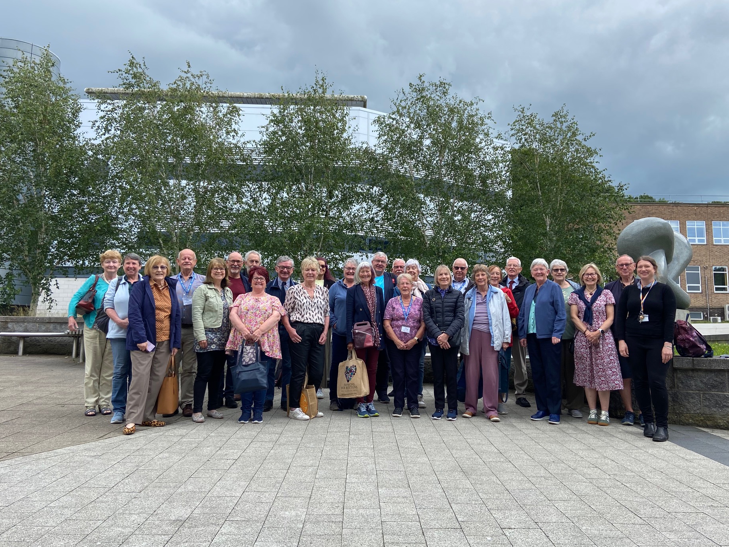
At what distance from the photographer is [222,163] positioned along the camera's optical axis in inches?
777

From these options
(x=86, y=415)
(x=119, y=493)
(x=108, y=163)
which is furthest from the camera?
(x=108, y=163)

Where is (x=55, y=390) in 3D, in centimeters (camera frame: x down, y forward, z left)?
(188, 910, 499)

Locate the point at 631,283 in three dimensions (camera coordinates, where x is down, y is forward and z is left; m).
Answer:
(0.12, 6.95, -3.39)

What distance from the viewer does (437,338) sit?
22.9 ft

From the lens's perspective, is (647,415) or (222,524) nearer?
(222,524)

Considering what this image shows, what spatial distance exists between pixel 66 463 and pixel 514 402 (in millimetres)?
6297

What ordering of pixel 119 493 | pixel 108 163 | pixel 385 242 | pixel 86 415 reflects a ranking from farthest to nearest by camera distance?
pixel 385 242 > pixel 108 163 > pixel 86 415 > pixel 119 493

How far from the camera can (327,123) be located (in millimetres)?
20485

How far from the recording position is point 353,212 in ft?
70.8

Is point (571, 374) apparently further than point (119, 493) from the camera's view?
Yes

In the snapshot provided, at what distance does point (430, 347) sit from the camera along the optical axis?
24.1 ft

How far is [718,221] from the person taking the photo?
5438 cm

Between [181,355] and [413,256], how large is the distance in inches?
585

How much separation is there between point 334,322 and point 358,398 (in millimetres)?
1241

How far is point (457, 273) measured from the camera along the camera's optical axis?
7855mm

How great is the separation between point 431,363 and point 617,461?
4.57 m

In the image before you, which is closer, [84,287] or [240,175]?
[84,287]

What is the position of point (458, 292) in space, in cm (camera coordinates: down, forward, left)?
(24, 723, -123)

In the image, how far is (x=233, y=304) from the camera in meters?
6.88

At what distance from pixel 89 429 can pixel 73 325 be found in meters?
6.65

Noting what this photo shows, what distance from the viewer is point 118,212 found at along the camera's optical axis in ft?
62.6

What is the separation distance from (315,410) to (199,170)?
14.7m
